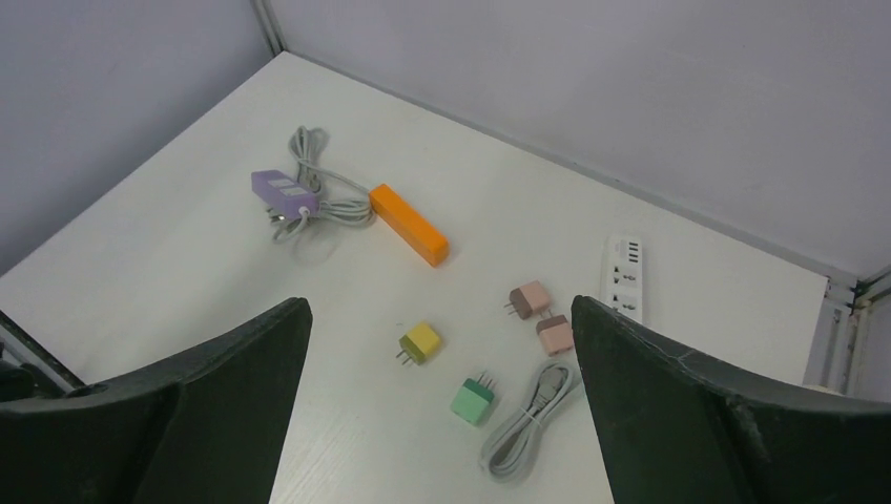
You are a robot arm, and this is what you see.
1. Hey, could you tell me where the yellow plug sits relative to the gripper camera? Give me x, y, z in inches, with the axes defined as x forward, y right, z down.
[24.1, -1.1, 4.7]
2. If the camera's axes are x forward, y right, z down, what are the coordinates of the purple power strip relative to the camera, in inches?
[27.8, -10.0, -3.8]
